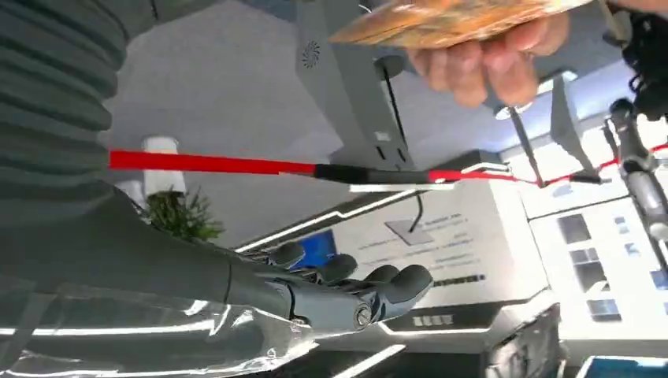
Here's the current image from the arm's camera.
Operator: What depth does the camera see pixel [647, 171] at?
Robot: around 143 centimetres
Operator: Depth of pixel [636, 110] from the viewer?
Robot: around 138 centimetres
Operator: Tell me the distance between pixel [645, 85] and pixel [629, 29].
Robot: around 25 centimetres
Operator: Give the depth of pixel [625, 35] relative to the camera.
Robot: around 142 centimetres
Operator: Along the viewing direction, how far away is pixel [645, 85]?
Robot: around 136 centimetres
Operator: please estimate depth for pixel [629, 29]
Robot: around 141 centimetres
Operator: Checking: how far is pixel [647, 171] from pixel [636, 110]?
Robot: around 27 centimetres
